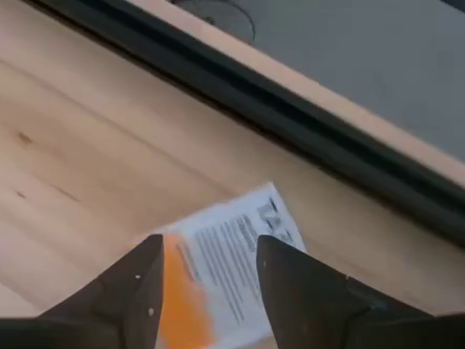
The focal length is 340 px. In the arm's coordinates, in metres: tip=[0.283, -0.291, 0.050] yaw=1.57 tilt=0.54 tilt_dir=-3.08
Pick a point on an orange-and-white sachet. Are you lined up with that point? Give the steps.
Orange-and-white sachet: pixel (216, 275)
Going straight down, the gripper lands at: (208, 250)
Error right in the picture ≈ 0.004 m
Error up in the picture ≈ -0.012 m
Picture right, in the arm's axes = (cos(yaw), sin(yaw)) = (cos(1.57), sin(1.57)) = (0.001, 1.000)
Picture up, in the arm's axes = (-sin(yaw), cos(yaw)) = (-1.000, 0.001)
Move = error right · picture right + error up · picture up = 0.004 · (0.001, 1.000) + (-0.012) · (-1.000, 0.001) = (0.012, 0.004) m
Goal = tip + move = (0.283, -0.291) + (0.012, 0.004) = (0.295, -0.287) m
Length of the move = √(0.012² + 0.004²) = 0.013 m
Lined up (within 0.02 m)? 0.013 < 0.02, so yes
